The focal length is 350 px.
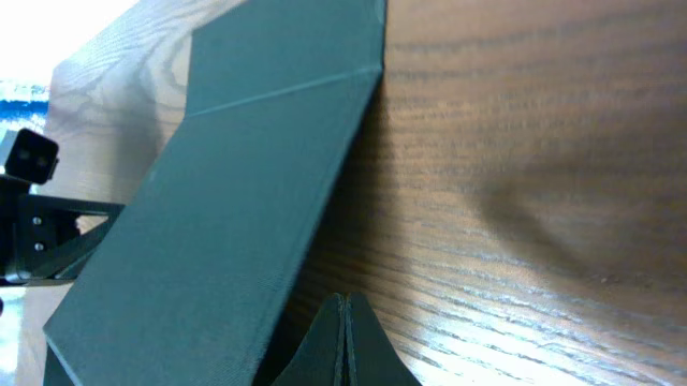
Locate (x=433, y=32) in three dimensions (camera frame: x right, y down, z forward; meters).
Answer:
(0.040, -0.069, 0.150)

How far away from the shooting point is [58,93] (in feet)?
2.187

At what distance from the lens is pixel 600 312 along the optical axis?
0.342 ft

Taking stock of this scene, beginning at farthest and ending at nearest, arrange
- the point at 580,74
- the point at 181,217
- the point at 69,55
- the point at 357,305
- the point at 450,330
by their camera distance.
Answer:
the point at 69,55 → the point at 181,217 → the point at 450,330 → the point at 580,74 → the point at 357,305

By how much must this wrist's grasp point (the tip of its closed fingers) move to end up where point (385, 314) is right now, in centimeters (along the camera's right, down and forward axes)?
(2.0, 2.0, 5.8)

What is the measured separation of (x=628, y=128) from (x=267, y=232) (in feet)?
0.424

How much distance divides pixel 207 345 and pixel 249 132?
12.0 cm

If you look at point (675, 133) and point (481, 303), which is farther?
point (481, 303)

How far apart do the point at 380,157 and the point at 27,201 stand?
0.946 feet

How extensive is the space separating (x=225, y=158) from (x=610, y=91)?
0.591 ft

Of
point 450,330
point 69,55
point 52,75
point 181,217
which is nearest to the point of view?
point 450,330

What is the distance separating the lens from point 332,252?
17.6 centimetres

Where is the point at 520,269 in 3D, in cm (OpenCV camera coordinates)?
(6.2, 2.7, 12.0)

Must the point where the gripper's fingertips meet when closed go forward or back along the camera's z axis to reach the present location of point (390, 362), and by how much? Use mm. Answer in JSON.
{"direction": "back", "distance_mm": 32}

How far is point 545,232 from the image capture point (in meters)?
0.116

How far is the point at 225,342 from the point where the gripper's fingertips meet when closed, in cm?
5.3

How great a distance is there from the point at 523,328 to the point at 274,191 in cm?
11.1

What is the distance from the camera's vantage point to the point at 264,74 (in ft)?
0.736

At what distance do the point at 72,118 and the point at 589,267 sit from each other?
71.6cm

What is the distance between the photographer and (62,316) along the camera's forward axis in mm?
217

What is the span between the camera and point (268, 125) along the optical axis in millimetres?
196

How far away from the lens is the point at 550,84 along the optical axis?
119mm

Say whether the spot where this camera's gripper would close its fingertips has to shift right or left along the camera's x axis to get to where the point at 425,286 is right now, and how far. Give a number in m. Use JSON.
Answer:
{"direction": "right", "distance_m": 0.035}

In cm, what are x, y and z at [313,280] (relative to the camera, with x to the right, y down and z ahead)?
(-1.4, 4.7, 18.3)

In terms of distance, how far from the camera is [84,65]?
1.806ft

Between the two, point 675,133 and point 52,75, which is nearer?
point 675,133

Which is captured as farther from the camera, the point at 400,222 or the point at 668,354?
the point at 400,222
